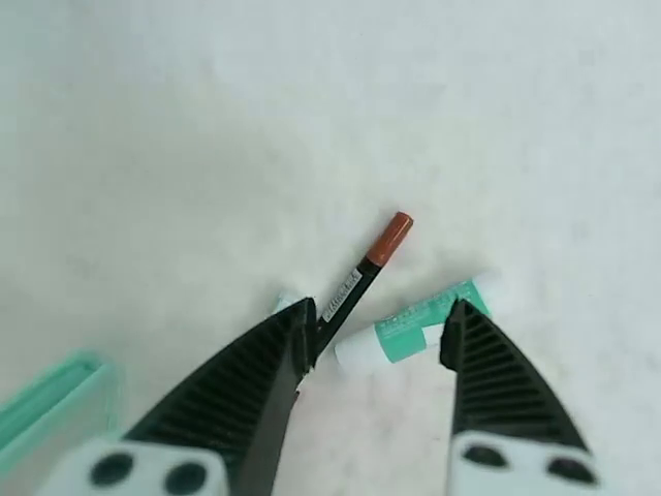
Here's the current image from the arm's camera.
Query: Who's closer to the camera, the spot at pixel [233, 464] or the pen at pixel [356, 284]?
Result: the spot at pixel [233, 464]
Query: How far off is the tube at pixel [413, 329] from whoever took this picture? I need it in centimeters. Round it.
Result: 21 cm
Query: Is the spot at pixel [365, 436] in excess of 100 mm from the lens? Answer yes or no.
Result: yes
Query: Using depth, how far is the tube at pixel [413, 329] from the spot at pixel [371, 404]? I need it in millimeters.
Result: 52 mm
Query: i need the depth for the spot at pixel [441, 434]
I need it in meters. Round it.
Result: 0.23 m
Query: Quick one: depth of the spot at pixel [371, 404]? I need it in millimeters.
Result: 237 mm
